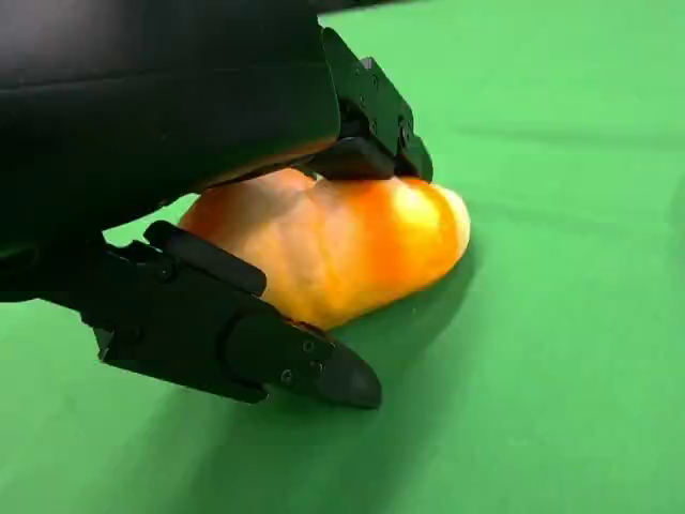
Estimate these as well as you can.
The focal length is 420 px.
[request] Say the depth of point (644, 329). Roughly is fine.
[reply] 12cm
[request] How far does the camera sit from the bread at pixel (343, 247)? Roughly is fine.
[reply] 13cm
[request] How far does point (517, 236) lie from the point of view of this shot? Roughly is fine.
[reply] 16cm
